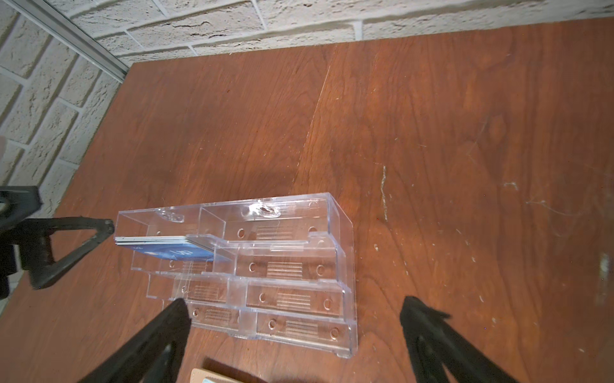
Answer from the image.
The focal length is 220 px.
Aligning the TCP with the blue credit card seen at (x=150, y=249) requires a shift to the left.
The gripper's remaining advance to be level with the blue credit card seen at (x=150, y=249) is 9.1 cm.
